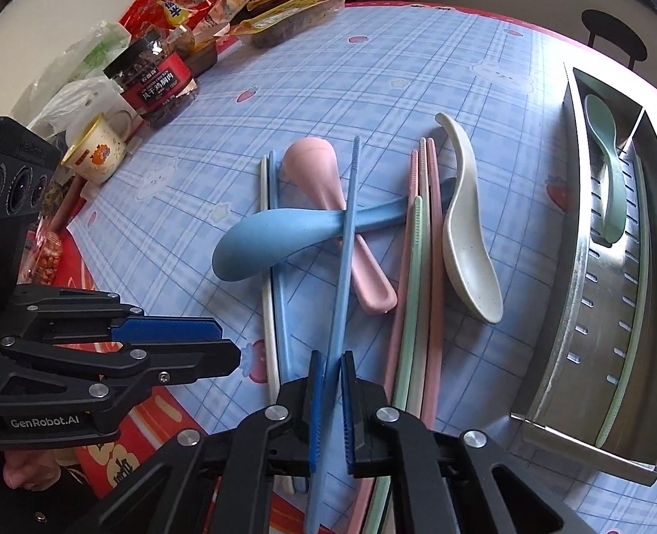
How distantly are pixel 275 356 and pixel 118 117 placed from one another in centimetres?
42.2

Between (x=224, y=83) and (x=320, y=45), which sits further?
(x=224, y=83)

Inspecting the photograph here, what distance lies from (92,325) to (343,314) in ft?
0.432

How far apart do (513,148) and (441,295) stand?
12.7 centimetres

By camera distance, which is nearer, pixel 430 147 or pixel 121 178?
pixel 430 147

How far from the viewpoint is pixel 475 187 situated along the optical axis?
0.445 feet

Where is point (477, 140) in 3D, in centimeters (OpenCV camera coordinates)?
(10.3, -9.0, 16.5)

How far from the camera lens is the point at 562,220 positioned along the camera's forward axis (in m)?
0.126

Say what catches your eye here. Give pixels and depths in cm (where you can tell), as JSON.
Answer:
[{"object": "pink spoon", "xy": [313, 172], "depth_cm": 16.7}, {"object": "mug", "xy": [96, 149]}, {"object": "blue spoon", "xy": [276, 241], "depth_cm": 14.0}, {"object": "cream spoon", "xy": [465, 237], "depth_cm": 12.6}, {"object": "steel divided tray", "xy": [558, 301], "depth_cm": 10.1}, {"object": "jar", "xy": [156, 84], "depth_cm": 26.9}]

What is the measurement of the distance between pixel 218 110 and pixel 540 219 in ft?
1.101

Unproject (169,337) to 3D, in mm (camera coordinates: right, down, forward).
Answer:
(-82, 35, 127)

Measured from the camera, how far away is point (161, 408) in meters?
0.151

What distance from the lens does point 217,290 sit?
0.567 feet

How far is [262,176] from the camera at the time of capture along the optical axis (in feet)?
0.647

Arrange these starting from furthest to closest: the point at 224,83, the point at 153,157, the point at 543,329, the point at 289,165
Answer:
the point at 224,83, the point at 153,157, the point at 289,165, the point at 543,329

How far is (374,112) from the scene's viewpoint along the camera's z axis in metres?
0.201

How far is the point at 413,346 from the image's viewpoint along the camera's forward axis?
11.7cm

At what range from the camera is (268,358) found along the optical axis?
0.456 ft
